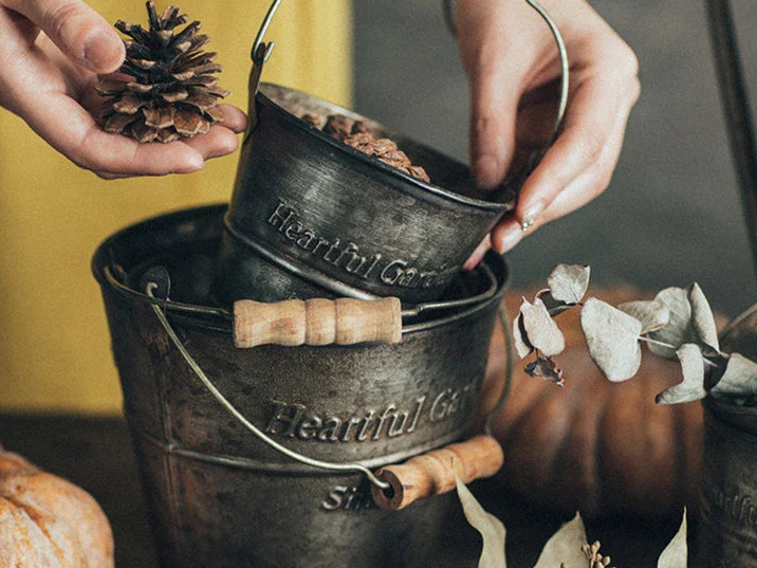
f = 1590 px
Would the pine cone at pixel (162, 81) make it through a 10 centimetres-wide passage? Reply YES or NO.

YES

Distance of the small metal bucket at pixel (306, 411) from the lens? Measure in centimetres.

approx. 65.4 centimetres

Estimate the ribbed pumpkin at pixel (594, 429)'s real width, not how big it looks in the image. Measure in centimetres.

approx. 12.6 centimetres

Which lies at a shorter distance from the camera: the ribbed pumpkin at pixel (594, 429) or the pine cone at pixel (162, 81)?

the pine cone

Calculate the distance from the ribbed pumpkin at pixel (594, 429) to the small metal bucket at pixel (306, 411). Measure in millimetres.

approx. 230 millimetres

